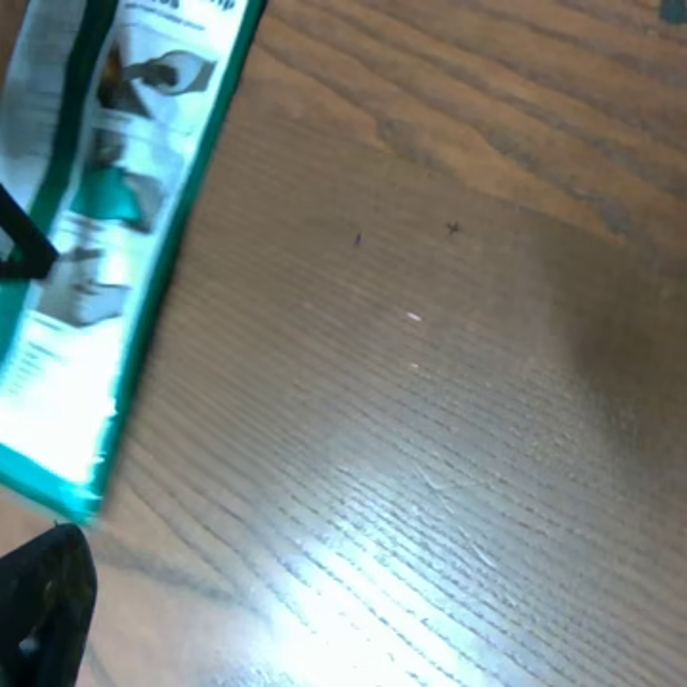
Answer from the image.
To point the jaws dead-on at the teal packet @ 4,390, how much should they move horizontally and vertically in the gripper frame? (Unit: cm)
Shift 18.1 cm left and 6.8 cm down.
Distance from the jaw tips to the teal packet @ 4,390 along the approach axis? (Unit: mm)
I'd say 177 mm.
